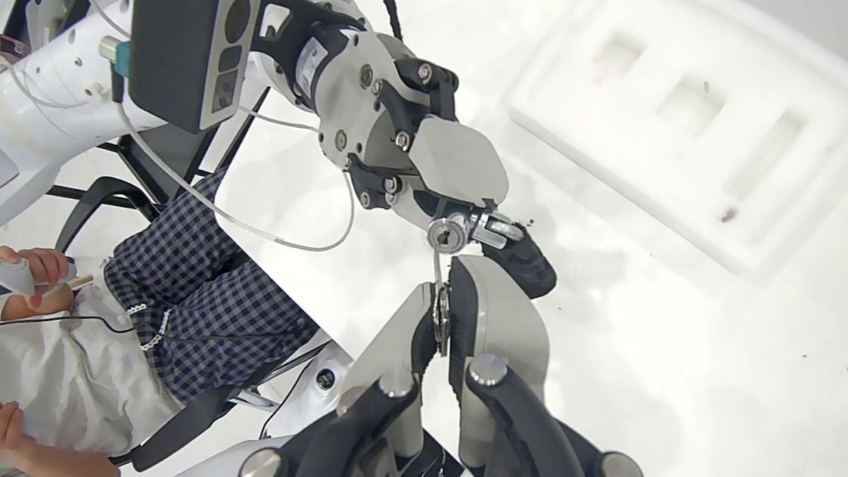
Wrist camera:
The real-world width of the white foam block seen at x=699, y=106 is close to 21.9 centimetres.
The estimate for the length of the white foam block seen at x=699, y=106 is 31.6 centimetres.
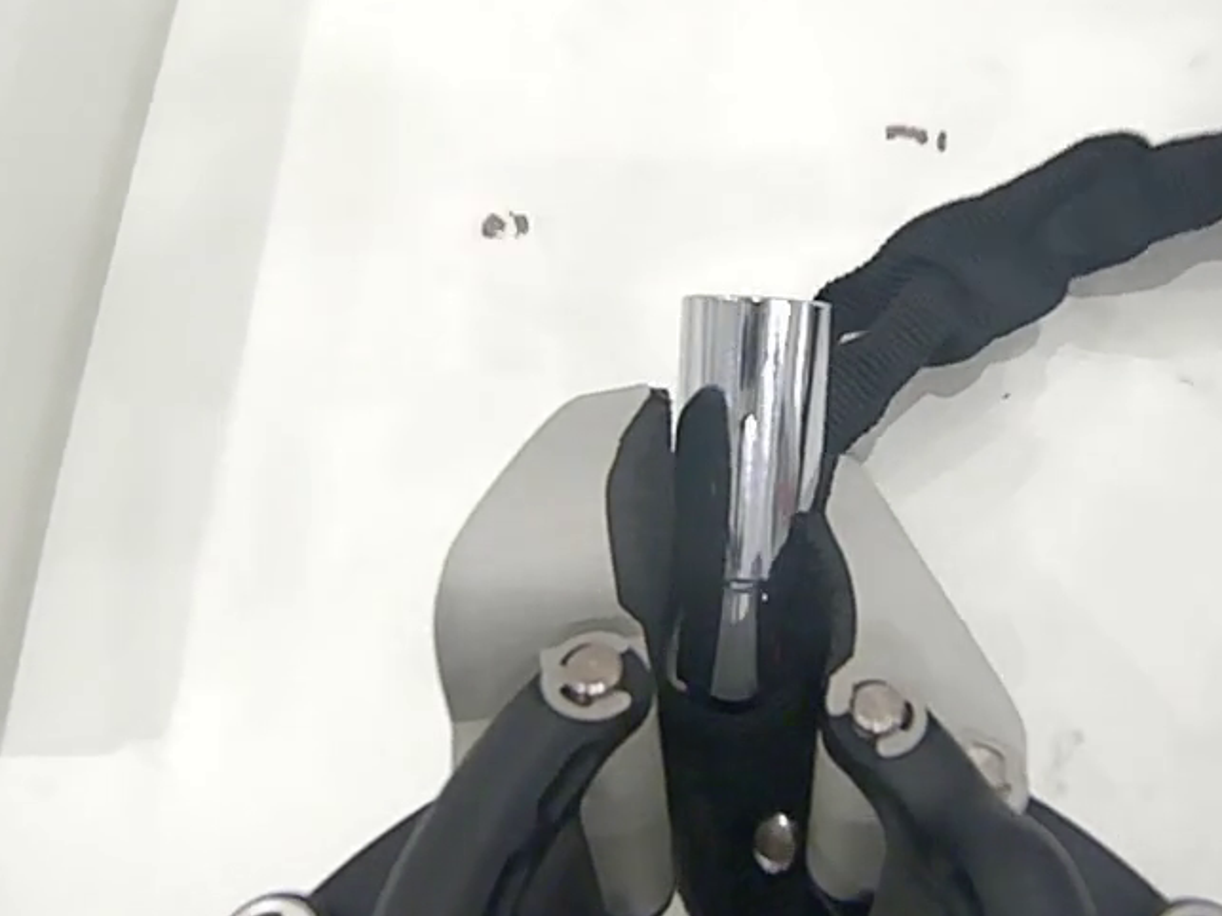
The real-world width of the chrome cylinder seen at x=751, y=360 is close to 1.6 centimetres.
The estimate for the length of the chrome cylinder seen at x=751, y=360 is 4.9 centimetres.
